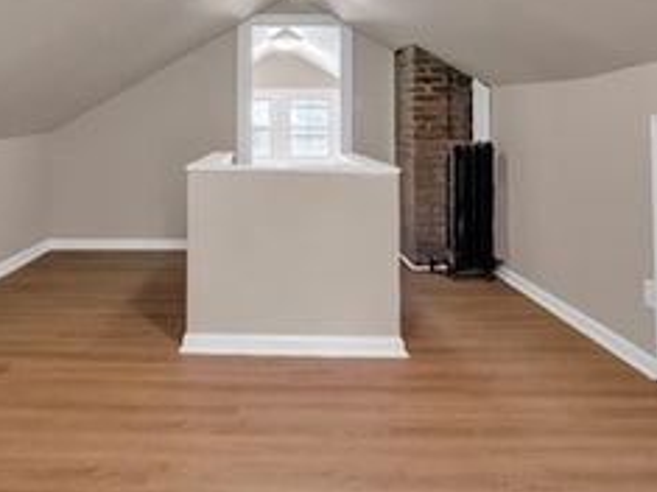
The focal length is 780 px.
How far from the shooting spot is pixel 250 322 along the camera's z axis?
3.94 m

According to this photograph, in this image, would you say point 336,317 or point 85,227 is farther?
point 85,227

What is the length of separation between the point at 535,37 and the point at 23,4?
98.8 inches

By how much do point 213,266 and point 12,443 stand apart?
4.53 feet

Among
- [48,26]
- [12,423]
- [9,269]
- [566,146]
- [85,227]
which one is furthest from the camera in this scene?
[85,227]

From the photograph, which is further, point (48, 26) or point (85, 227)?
point (85, 227)

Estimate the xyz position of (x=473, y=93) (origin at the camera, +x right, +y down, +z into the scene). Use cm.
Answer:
(113, -124, 622)

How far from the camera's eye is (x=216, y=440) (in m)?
2.85

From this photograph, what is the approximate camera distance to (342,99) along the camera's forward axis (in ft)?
23.0

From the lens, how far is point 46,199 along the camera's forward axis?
666 centimetres

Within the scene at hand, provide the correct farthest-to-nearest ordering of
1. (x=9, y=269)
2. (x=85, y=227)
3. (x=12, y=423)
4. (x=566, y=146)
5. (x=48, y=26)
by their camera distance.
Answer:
(x=85, y=227) > (x=9, y=269) > (x=566, y=146) > (x=48, y=26) > (x=12, y=423)

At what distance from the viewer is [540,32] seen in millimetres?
3852

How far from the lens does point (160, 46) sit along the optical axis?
5.69 m

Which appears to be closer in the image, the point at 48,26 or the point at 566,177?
the point at 48,26

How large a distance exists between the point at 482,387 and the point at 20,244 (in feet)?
13.3

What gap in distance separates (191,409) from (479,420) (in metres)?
1.10

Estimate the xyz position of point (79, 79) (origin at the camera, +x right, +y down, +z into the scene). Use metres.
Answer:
(-1.73, -1.16, 5.14)

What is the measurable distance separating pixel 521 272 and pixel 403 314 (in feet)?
3.56

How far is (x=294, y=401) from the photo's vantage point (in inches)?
128

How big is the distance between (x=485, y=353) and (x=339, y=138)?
3.47 metres

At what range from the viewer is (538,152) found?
4.91m

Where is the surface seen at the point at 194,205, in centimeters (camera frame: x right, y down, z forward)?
(-68, -22, 386)

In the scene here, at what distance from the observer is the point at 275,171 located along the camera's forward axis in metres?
3.80
